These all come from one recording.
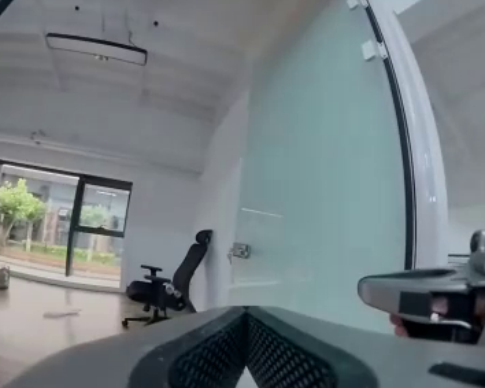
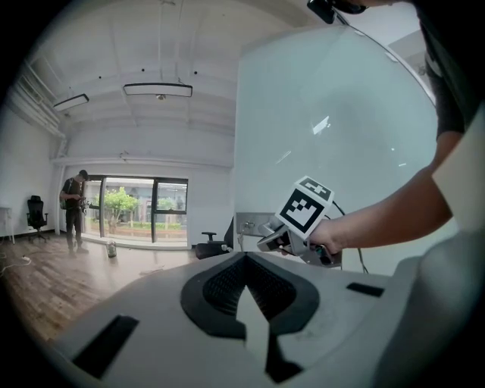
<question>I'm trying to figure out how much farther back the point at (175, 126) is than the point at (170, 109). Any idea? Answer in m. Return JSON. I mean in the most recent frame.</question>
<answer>{"result_m": 0.37}</answer>
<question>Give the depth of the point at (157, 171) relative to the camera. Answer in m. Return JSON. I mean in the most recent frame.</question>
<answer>{"result_m": 2.51}</answer>
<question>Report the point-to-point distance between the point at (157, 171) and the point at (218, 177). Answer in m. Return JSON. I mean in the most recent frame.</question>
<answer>{"result_m": 1.63}</answer>
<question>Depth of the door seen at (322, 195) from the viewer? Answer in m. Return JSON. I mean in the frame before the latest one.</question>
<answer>{"result_m": 0.72}</answer>
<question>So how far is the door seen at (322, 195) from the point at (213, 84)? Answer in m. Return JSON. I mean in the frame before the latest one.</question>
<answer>{"result_m": 3.02}</answer>
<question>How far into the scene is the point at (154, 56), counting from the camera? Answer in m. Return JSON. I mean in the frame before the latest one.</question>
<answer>{"result_m": 2.53}</answer>
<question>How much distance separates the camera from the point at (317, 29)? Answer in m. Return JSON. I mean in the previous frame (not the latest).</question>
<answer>{"result_m": 0.89}</answer>
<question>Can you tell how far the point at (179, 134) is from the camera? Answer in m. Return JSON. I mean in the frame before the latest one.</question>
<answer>{"result_m": 3.42}</answer>
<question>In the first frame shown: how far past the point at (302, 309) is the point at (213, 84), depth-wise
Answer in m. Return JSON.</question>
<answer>{"result_m": 2.38}</answer>
